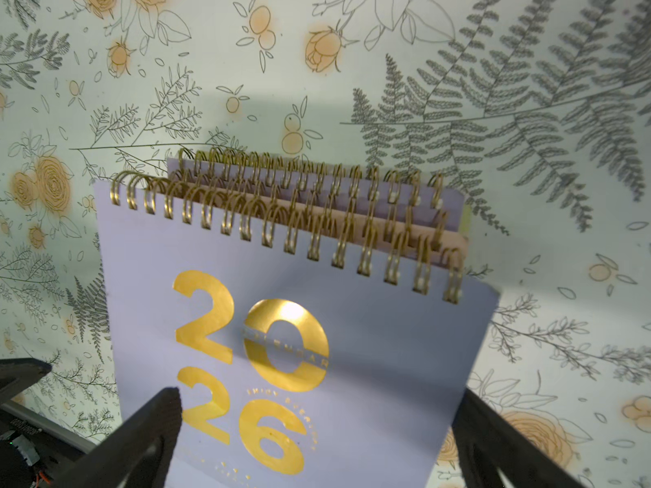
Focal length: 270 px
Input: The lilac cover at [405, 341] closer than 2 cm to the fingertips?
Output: No
